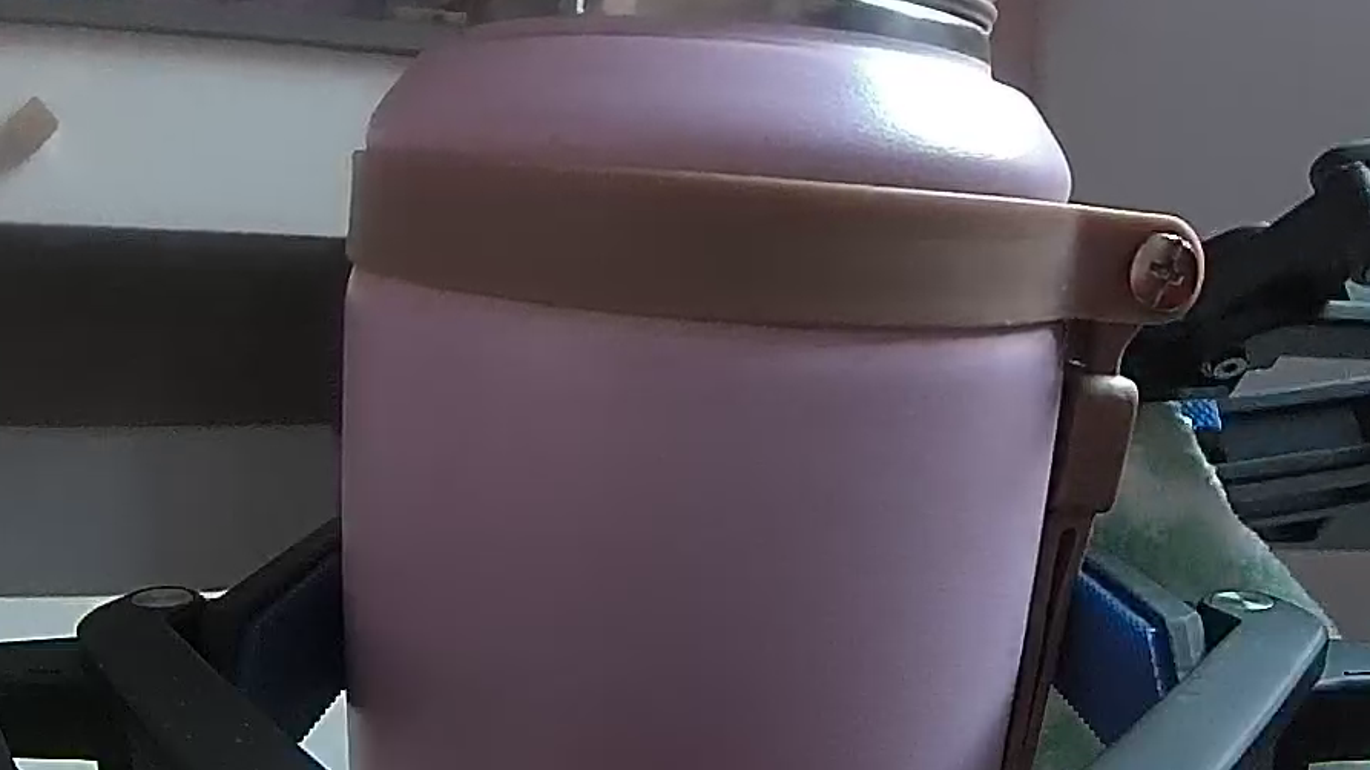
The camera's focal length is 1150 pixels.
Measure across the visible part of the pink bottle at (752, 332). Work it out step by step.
True size ≈ 6.8 cm
Edge pixels: (345, 332), (1123, 332)
Apparent size = 1123 - 345 = 778 px
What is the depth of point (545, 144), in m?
0.080
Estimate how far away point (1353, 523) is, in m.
0.191
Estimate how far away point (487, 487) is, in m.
0.083
